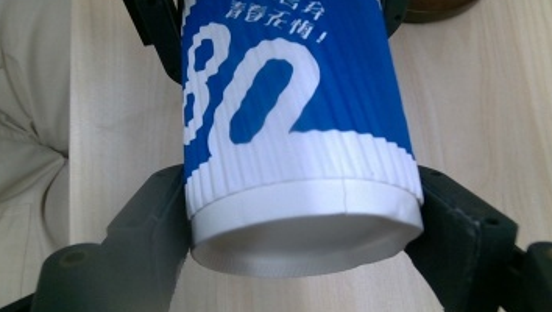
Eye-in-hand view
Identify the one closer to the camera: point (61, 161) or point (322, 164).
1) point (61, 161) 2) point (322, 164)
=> 2)
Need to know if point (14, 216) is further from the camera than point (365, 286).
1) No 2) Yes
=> 2)
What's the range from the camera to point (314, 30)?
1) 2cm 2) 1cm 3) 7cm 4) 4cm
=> 3)
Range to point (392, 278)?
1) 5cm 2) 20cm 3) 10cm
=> 2)
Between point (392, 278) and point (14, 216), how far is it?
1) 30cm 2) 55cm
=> 1)
